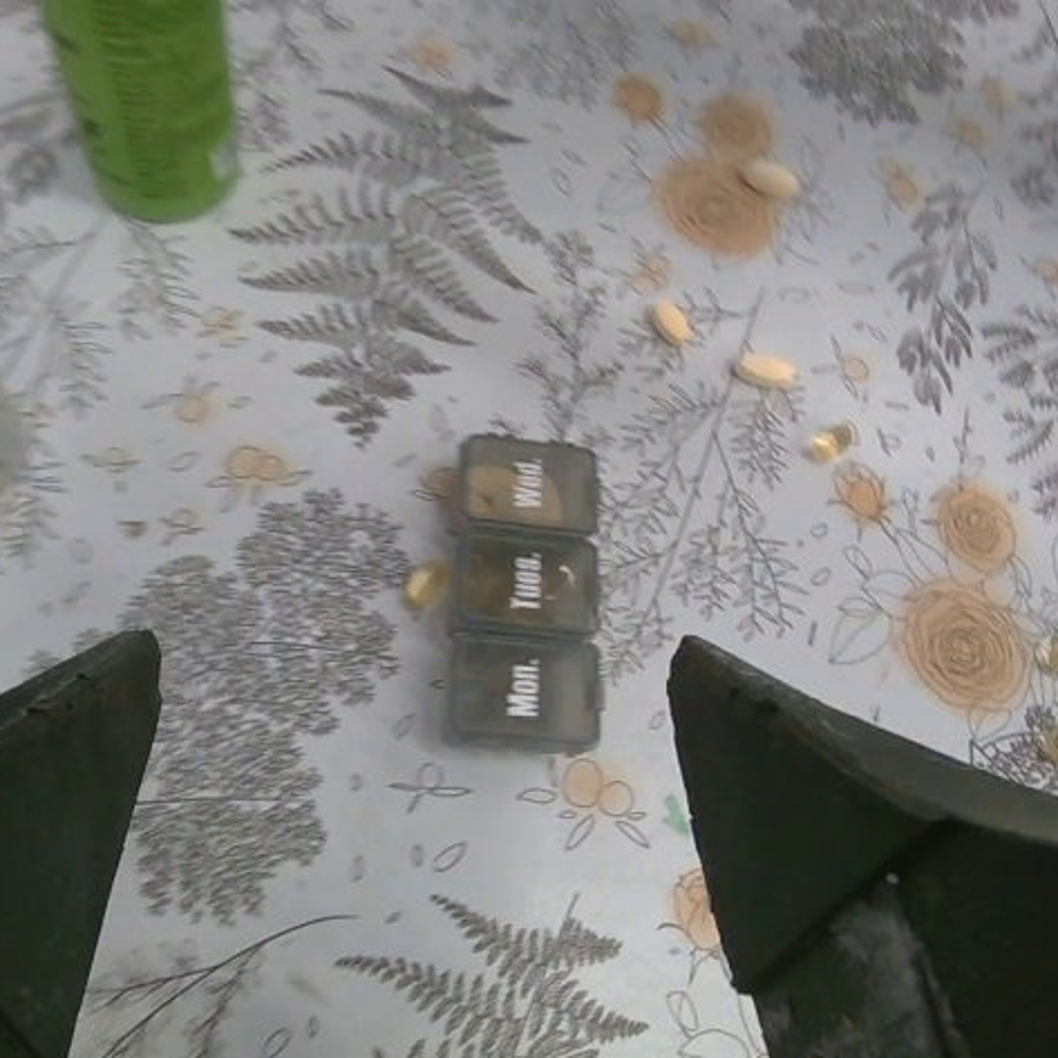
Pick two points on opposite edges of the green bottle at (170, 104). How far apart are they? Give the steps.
Physical span ≈ 4.5 cm
Endpoints: (76, 114), (232, 99)
Span in pixels = √((232 − 76)² + (114 − 99)²) = 157 px
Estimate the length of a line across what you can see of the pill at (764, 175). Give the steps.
Physical span ≈ 2.2 cm
Endpoints: (744, 165), (798, 192)
Span in pixels = √((798 − 744)² + (192 − 165)²) = 60 px
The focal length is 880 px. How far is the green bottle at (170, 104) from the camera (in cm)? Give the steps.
Distance from the camera = focal length × physical span / span in pixels = 880 × 4.5 / 157 = 25.2 cm
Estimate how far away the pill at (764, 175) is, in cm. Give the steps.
Distance from the camera = focal length × physical span / span in pixels = 880 × 2.2 / 60 = 32.3 cm
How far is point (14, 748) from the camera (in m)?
0.10
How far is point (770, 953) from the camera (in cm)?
10.5
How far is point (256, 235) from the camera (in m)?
0.29
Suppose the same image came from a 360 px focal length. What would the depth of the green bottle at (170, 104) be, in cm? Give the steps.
Distance from the camera = focal length × physical span / span in pixels = 360 × 4.5 / 157 = 10.3 cm
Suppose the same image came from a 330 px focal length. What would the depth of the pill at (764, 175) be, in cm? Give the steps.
Distance from the camera = focal length × physical span / span in pixels = 330 × 2.2 / 60 = 12.1 cm
